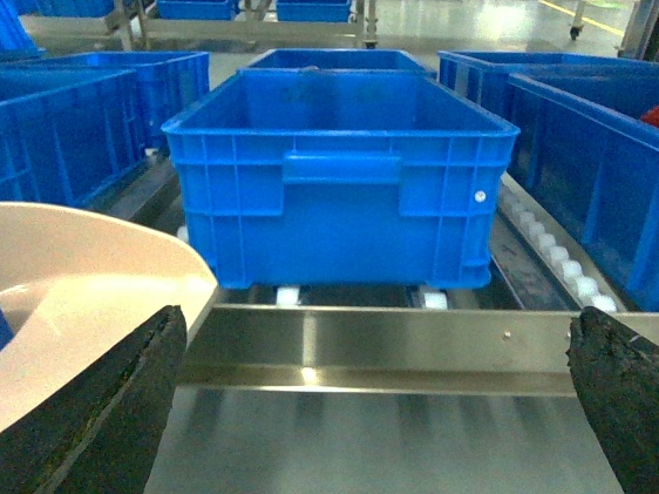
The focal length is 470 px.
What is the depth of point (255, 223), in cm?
44.1
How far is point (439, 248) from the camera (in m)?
0.446
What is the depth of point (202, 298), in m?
0.285
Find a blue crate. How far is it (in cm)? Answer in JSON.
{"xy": [330, 177], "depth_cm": 40.0}
